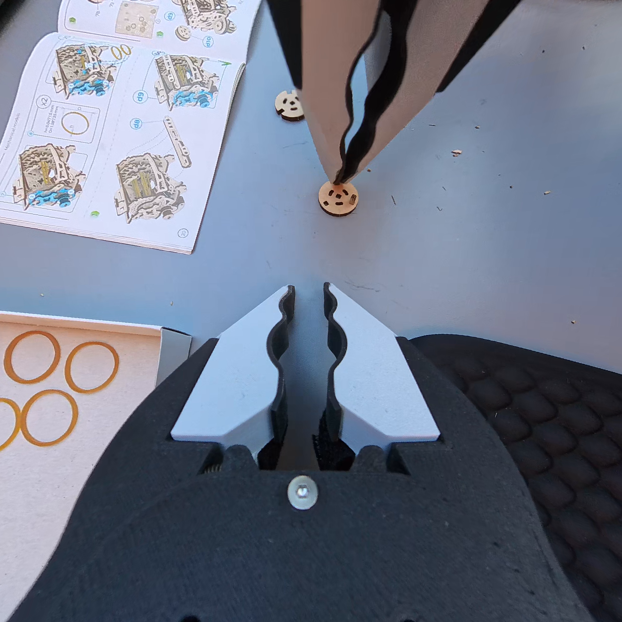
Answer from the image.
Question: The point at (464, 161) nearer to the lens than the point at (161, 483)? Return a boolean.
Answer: False

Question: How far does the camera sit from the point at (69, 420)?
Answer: ~13.7 cm

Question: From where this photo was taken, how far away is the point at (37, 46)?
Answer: ~18.4 cm

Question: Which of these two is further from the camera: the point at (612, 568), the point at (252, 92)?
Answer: The point at (252, 92)

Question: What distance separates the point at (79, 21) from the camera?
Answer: ~19.3 cm

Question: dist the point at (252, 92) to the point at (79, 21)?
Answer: ~14.0 cm

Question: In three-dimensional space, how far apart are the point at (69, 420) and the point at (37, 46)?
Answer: ~25.6 cm

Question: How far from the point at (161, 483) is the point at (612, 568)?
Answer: ~18.7 cm

